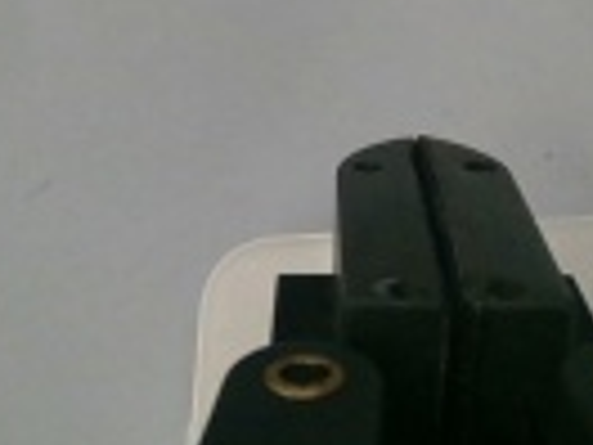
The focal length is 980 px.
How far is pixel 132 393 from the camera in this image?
0.633ft

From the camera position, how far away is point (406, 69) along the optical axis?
204 mm

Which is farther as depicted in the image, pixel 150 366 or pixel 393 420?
pixel 150 366

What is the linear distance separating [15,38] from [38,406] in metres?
0.09

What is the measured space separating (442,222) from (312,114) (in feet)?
0.40

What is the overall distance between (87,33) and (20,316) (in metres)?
0.07

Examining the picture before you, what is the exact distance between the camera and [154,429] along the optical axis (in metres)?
0.19

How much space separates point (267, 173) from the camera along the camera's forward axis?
20.3 cm

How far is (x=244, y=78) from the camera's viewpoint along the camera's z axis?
213 millimetres

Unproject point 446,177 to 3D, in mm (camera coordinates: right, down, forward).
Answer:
(15, -4, 94)

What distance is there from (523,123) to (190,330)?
0.08 meters

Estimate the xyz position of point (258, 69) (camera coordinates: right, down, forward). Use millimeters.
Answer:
(-8, -34, 213)

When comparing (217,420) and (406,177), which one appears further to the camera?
(406,177)

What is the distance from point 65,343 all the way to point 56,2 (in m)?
0.09

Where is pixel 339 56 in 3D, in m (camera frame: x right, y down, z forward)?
(0.009, -0.036, 0.209)

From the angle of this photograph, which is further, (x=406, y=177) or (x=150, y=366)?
(x=150, y=366)

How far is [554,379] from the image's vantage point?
0.07 meters

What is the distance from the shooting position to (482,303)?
73 mm

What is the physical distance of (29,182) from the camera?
217 millimetres

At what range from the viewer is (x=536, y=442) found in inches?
2.88

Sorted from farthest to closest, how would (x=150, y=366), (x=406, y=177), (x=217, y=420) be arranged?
(x=150, y=366)
(x=406, y=177)
(x=217, y=420)

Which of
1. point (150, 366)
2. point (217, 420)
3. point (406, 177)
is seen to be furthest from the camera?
point (150, 366)
